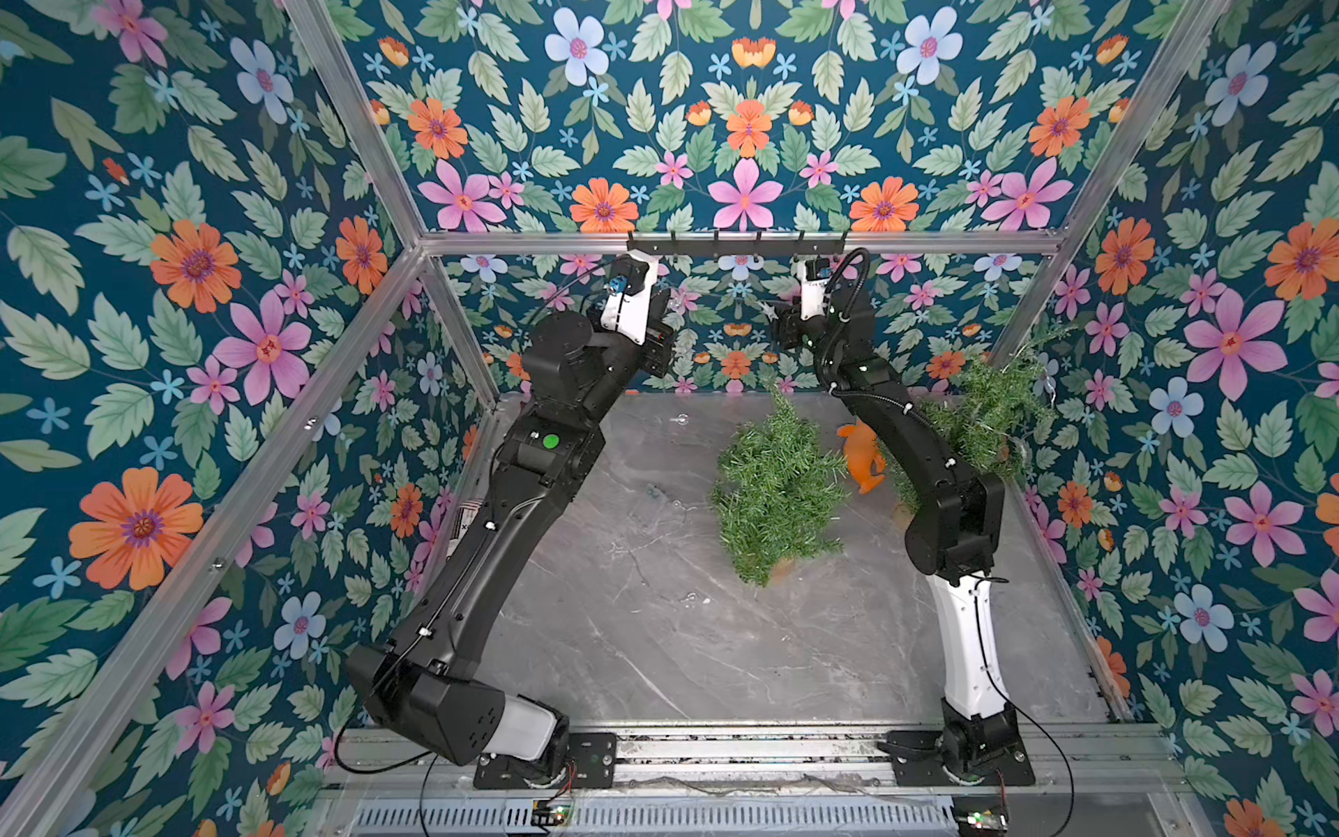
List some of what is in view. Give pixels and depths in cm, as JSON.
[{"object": "aluminium frame struts", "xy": [431, 248], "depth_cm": 94.6}]
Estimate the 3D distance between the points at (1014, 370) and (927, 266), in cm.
39.6
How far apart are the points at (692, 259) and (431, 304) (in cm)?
53.3
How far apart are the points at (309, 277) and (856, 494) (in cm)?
98.1
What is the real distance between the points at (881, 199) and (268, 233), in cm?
92.0
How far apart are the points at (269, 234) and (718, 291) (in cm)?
70.8
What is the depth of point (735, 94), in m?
0.773
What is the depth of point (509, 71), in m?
0.749
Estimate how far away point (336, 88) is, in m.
0.750
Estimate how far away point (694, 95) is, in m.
0.768
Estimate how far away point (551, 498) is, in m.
0.477
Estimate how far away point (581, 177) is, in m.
0.862
